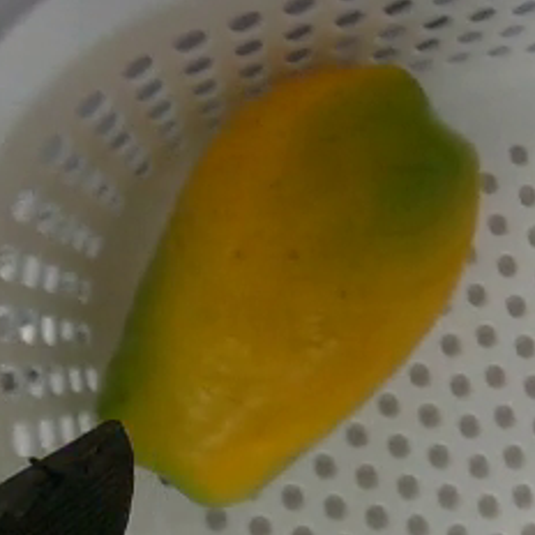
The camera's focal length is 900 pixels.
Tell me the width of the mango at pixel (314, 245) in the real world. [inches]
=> Around 2.4 in across.
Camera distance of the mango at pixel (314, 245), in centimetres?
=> 18.7 cm.
